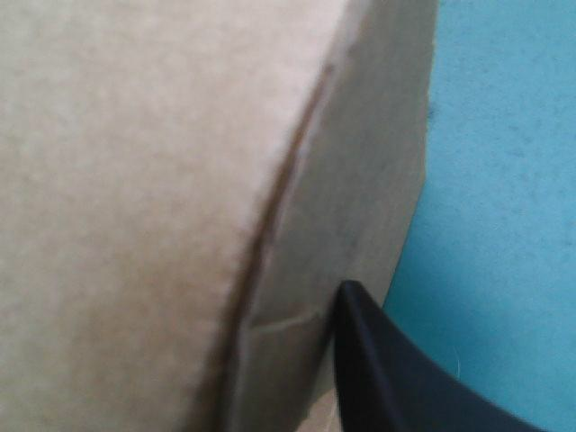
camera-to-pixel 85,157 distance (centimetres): 7
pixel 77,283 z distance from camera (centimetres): 6
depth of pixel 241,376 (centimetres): 6
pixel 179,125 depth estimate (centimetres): 6
